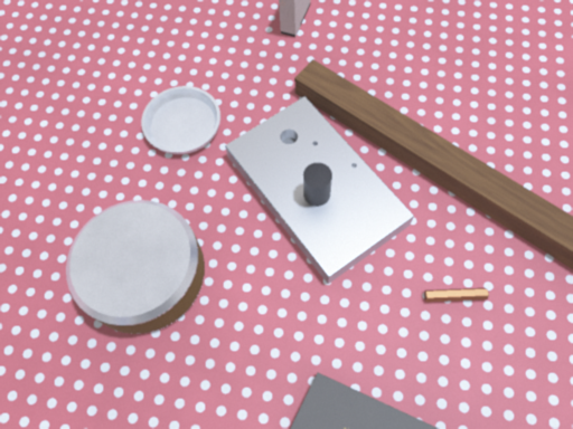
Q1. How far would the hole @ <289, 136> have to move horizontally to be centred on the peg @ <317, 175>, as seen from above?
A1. 5 centimeters

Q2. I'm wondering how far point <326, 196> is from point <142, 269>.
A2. 13 centimeters

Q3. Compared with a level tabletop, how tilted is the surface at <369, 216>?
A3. 0°

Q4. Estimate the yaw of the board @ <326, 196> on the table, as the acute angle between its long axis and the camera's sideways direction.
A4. 54°

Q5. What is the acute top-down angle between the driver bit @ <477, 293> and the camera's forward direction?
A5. 87°

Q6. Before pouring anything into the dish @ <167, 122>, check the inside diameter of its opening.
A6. 6 centimeters

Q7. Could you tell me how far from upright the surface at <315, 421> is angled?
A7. 68°

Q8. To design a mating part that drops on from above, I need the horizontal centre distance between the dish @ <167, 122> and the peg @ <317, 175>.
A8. 12 centimeters

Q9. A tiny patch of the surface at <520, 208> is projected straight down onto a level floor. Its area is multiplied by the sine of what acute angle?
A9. 90°

